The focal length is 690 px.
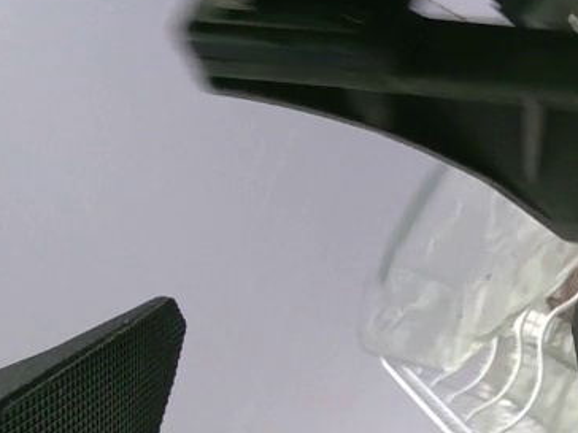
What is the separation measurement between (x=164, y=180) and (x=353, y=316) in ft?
0.774

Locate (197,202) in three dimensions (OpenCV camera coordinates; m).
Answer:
(-0.086, -0.014, 0.706)

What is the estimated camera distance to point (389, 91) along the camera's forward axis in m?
0.147

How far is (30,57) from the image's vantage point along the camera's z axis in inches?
27.19

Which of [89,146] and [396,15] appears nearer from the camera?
[396,15]

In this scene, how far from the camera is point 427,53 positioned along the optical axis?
143 millimetres

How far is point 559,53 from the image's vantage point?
13.6 centimetres

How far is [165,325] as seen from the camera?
14.7 centimetres

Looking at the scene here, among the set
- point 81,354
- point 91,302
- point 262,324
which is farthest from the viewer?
point 262,324

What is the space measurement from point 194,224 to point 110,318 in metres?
0.117

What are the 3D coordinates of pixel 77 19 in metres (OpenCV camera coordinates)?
(-0.201, -0.191, 0.714)

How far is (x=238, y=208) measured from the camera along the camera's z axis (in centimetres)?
71.8

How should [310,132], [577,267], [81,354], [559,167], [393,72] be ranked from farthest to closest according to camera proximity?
1. [310,132]
2. [577,267]
3. [559,167]
4. [393,72]
5. [81,354]

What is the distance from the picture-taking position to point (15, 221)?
65.3 centimetres

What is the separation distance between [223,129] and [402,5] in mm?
599

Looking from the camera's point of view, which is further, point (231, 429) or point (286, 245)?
point (286, 245)

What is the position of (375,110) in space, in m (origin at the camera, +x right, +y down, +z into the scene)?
(0.021, -0.025, 0.164)

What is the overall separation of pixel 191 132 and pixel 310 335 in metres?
0.238

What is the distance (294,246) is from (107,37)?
0.278 metres

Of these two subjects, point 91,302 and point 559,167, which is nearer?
point 559,167

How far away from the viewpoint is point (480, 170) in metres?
0.177

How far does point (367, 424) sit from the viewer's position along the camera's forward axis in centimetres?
70.2

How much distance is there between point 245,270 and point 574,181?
0.547m
